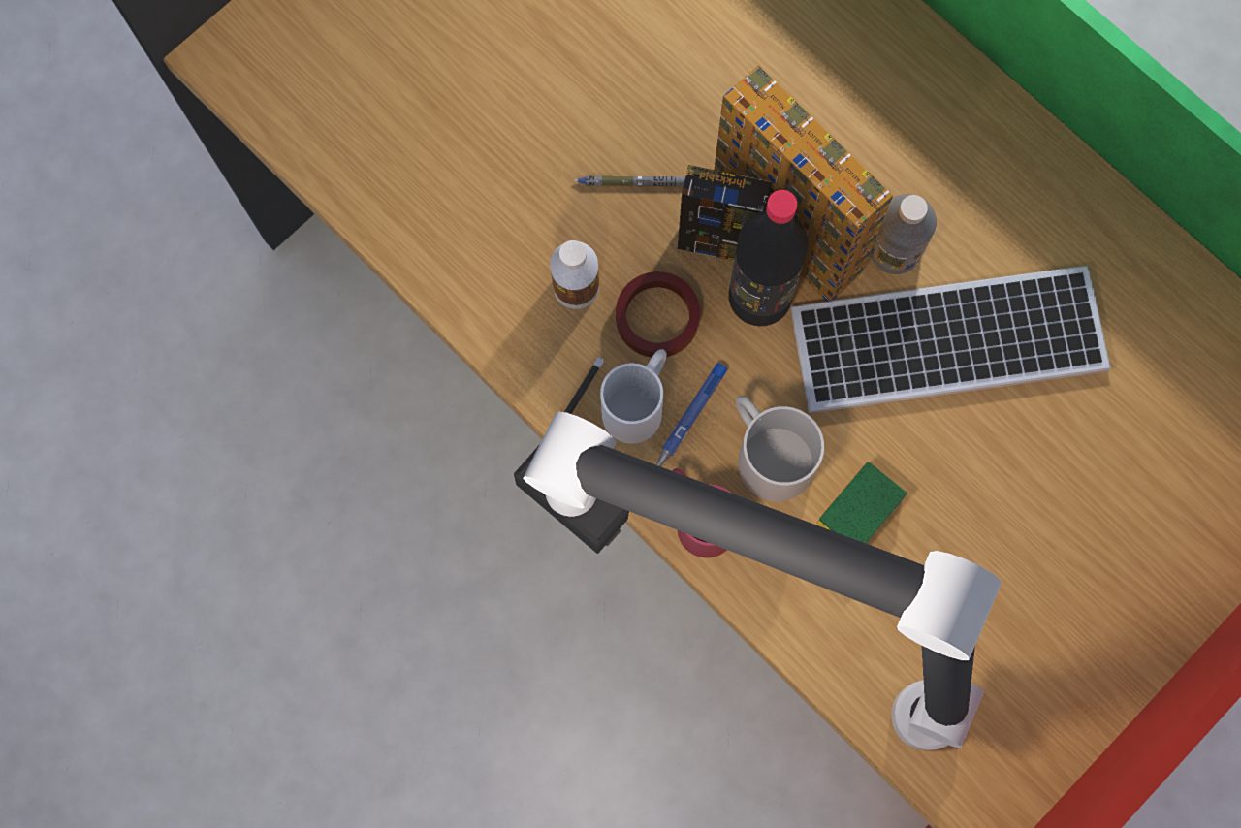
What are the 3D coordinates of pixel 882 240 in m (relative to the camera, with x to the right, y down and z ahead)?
(0.303, -0.200, 1.901)

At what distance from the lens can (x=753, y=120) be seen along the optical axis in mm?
1743

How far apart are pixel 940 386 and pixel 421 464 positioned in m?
0.990

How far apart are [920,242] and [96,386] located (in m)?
1.429

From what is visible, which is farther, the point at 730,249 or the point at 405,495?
the point at 405,495

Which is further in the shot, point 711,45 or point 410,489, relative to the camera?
point 410,489

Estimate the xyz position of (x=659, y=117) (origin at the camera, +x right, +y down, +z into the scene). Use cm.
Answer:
(4.8, -36.4, 202.3)

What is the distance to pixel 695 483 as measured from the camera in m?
1.338

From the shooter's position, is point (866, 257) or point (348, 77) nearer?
point (866, 257)

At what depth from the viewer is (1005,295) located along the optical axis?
6.386ft

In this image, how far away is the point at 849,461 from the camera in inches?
75.47

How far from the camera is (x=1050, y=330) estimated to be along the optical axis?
6.350 feet

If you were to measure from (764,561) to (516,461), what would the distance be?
1351 mm

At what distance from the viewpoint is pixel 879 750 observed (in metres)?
1.837

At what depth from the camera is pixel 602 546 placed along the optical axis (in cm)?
156.6

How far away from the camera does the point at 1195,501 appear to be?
6.241 ft

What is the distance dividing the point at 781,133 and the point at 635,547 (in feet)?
3.276

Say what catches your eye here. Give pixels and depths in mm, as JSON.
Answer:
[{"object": "pencil", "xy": [584, 386], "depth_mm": 1932}, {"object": "bottle", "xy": [768, 262], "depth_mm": 1761}]
